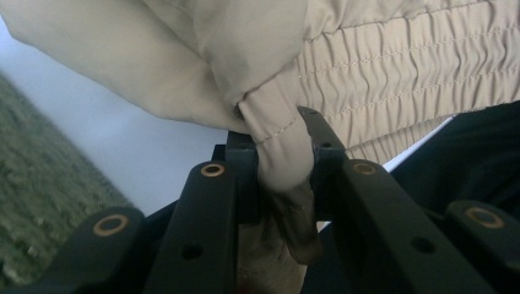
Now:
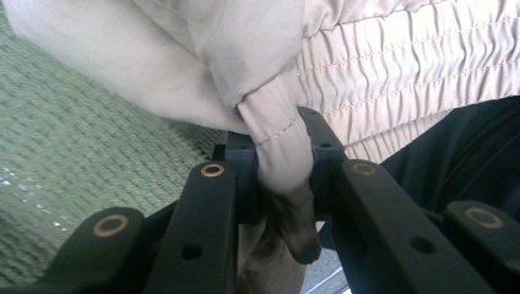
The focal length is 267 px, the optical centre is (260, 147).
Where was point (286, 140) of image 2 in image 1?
moved
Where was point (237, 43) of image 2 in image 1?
moved
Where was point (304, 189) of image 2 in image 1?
moved
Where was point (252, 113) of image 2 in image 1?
moved
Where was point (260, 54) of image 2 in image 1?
moved
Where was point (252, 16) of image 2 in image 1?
moved
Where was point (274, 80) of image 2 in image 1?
moved
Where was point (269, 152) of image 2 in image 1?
moved
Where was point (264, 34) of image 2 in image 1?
moved
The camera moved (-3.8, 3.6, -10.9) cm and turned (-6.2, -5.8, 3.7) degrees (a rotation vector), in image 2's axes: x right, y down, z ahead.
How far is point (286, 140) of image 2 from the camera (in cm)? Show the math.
Match in image 1: it moved, so can't triangulate
Depth by eye: about 8.3 cm
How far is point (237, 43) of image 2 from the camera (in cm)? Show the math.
Match in image 1: it moved, so can't triangulate
Depth by eye: about 7.8 cm
